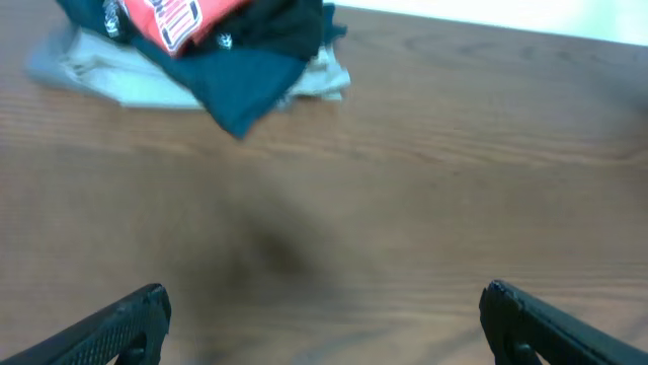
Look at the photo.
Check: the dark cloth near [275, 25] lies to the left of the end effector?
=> yes
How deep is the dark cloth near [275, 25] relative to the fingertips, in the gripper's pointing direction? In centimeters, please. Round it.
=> about 31 cm
